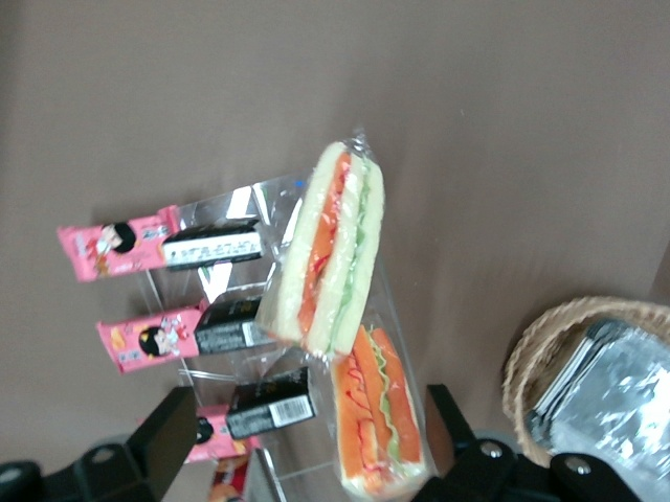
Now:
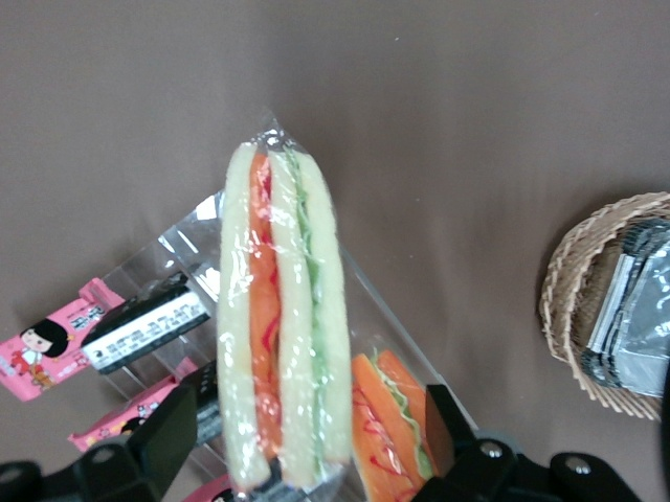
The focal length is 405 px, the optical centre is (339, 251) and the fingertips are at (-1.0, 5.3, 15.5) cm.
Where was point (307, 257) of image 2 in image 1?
[358, 227]
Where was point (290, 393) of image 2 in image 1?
[326, 295]
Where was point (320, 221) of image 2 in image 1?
[374, 209]
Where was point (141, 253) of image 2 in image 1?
[208, 202]
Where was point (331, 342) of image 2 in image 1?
[358, 283]
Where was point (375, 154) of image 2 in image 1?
[415, 191]
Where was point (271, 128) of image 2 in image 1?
[357, 138]
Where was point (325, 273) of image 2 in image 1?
[367, 241]
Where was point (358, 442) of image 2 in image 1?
[340, 379]
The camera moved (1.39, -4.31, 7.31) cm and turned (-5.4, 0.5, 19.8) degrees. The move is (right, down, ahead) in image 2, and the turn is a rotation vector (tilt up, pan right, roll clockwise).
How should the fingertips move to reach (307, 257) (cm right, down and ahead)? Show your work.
In image 1: (358, 227)
Lens distortion: small
Corrected for the turn = (358, 227) rotated by (5.4, -0.5, -19.8) degrees = (339, 185)
Shift in y = 185 - 257 = -72 px
Pixels from centre = 185 - 251 = -66 px
Depth = (focal length * move down - pixels from centre * move ahead) / shift = (405 * (-4.31) - (-66) * 7.31) / (-72) = (-1745.55 - (-482.46)) / (-72) = -1263.09 / (-72) = 17.5 cm
Right of the camera = (x - centre x) * depth / focal length = (307 - 339) * 17.5 / 405 = -1.4 cm
Down from the camera = (y - centre y) * depth / focal length = (257 - 251) * 17.5 / 405 = 0.3 cm
From the fingertips = (right, down, depth) - fingertips = (-1.4, 0.3, 17.5) - (-1.0, 5.3, 15.5) = (-0.4, -5.0, 2.0) cm
Between the fingers? no
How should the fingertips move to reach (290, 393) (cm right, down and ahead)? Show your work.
In image 1: (326, 295)
Lens distortion: small
Corrected for the turn = (326, 295) rotated by (5.4, -0.5, -19.8) degrees = (332, 260)
Shift in y = 260 - 393 = -133 px
Pixels from centre = 260 - 251 = 9 px
Depth = (focal length * move down - pixels from centre * move ahead) / shift = (405 * (-4.31) - 9 * 7.31) / (-133) = (-1745.55 - 65.79) / (-133) = -1811.34 / (-133) = 13.6 cm
Right of the camera = (x - centre x) * depth / focal length = (290 - 339) * 13.6 / 405 = -1.6 cm
Down from the camera = (y - centre y) * depth / focal length = (393 - 251) * 13.6 / 405 = 4.8 cm
From the fingertips = (right, down, depth) - fingertips = (-1.6, 4.8, 13.6) - (-1.0, 5.3, 15.5) = (-0.6, -0.5, -1.9) cm
Between the fingers? yes
